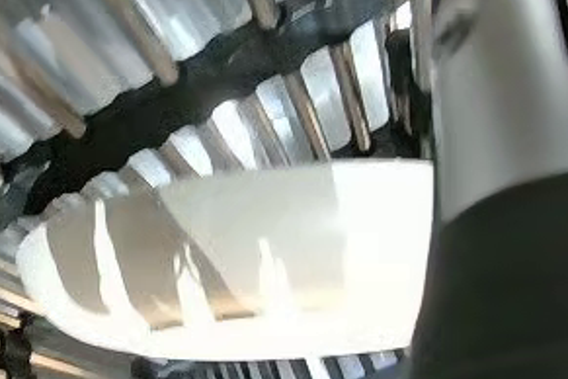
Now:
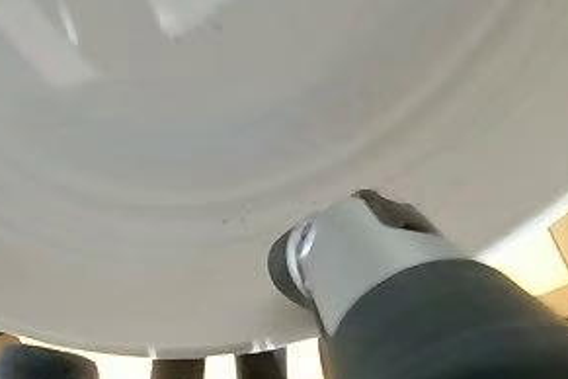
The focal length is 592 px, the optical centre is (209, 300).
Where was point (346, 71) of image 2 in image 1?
out of view
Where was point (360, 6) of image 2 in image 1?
out of view
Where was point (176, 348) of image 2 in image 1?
moved
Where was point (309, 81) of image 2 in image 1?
out of view
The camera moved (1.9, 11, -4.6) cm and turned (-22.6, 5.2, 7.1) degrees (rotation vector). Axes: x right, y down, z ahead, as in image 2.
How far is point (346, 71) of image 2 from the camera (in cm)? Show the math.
Match in image 1: out of view, so can't triangulate
Depth ≈ 13.1 cm
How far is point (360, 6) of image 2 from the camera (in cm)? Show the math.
Match in image 1: out of view, so can't triangulate
Depth ≈ 12.7 cm
